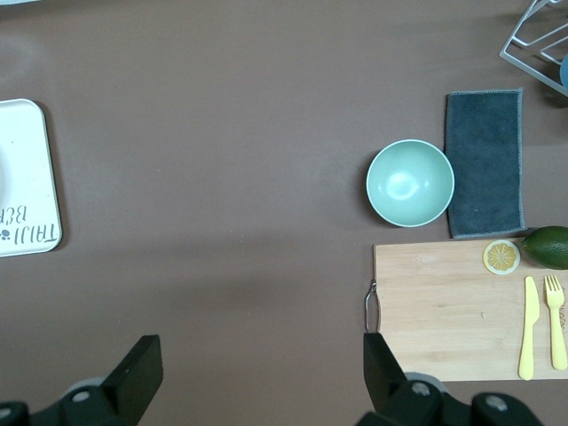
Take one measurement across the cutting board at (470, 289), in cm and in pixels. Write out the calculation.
Actual size ≈ 23.3 cm
Edges: (470, 240), (472, 380)
Apparent size = √((472 − 470)² + (380 − 240)²) = 140 px
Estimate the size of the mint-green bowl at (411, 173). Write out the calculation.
Actual size ≈ 13.4 cm
Edges: (410, 139), (410, 226)
Apparent size = 226 − 139 = 87 px
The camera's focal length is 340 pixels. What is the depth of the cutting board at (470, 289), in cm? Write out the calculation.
Distance from the camera = focal length × actual size ÷ apparent size = 340 × 23.3 ÷ 140 = 56.6 cm
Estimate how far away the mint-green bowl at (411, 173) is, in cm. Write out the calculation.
Distance from the camera = focal length × actual size ÷ apparent size = 340 × 13.4 ÷ 87 = 52.4 cm
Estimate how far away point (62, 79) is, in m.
0.58
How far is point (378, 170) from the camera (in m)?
0.55
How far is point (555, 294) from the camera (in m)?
0.55
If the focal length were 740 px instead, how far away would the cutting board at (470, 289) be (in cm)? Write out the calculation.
Distance from the camera = focal length × actual size ÷ apparent size = 740 × 23.3 ÷ 140 = 123.2 cm
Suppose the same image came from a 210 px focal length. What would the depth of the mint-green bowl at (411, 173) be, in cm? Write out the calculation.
Distance from the camera = focal length × actual size ÷ apparent size = 210 × 13.4 ÷ 87 = 32.3 cm
